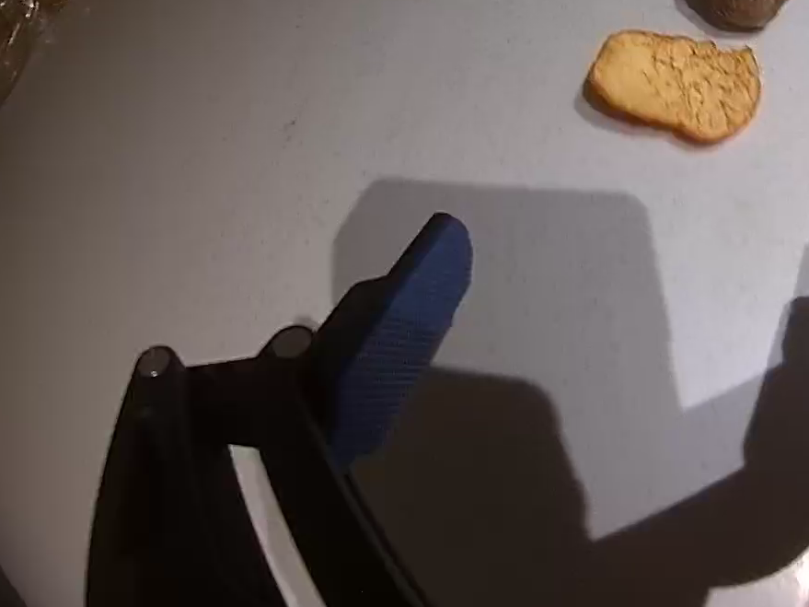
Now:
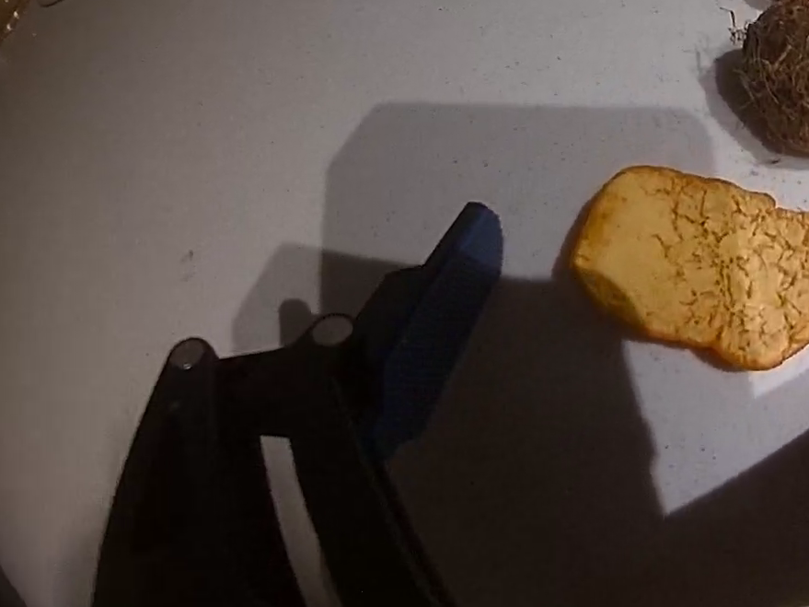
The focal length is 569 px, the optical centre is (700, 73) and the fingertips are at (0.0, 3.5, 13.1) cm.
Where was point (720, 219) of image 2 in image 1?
[682, 60]
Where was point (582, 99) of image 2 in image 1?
[586, 5]
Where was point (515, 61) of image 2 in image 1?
out of view
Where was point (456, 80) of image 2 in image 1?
[491, 6]
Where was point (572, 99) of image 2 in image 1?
[580, 7]
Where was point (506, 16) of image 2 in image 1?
out of view
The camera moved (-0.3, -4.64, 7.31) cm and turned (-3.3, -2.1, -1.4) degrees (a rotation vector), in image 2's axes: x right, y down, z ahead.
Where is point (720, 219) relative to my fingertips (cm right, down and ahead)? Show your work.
In image 1: (682, 60)
Lens distortion: small
With the camera's turn undone = (682, 60) rotated by (3.3, 2.1, 1.4) degrees = (704, 27)
Parallax in y = 27 − 219 = -192 px
Pixels from centre = 27 − 73 = -46 px
Depth = (focal length × move down − pixels from centre × move ahead) ÷ parallax = (569 × (-4.64) − (-46) × 7.31) ÷ (-192) = (-2640.16 − (-336.26)) ÷ (-192) = -2303.9 ÷ (-192) = 12.0 cm
Right of the camera = (x − centre x) × depth ÷ focal length = (720 − 700) × 12.0 ÷ 569 = 0.4 cm
Down from the camera = (y − centre y) × depth ÷ focal length = (219 − 73) × 12.0 ÷ 569 = 3.1 cm
From the fingertips = (right, down, depth) − fingertips = (0.4, 3.1, 12.0) − (0.0, 3.5, 13.1) = (0.4, -0.4, -1.1) cm
Between the fingers? yes
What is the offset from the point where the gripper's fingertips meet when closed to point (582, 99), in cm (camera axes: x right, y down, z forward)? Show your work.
In image 1: (586, 5)
Lens distortion: small
With the camera's turn undone = (586, 5) rotated by (3.3, 2.1, 1.4) degrees = (609, -30)
Parallax in y = -30 − 99 = -129 px
Pixels from centre = -30 − 73 = -103 px
Depth = (focal length × move down − pixels from centre × move ahead) ÷ parallax = (569 × (-4.64) − (-103) × 7.31) ÷ (-129) = (-2640.16 − (-752.93)) ÷ (-129) = -1887.23 ÷ (-129) = 14.6 cm
Right of the camera = (x − centre x) × depth ÷ focal length = (582 − 700) × 14.6 ÷ 569 = -3.0 cm
Down from the camera = (y − centre y) × depth ÷ focal length = (99 − 73) × 14.6 ÷ 569 = 0.7 cm
From the fingertips = (right, down, depth) − fingertips = (-3.0, 0.7, 14.6) − (0.0, 3.5, 13.1) = (-3.0, -2.8, 1.5) cm
Between the fingers? no
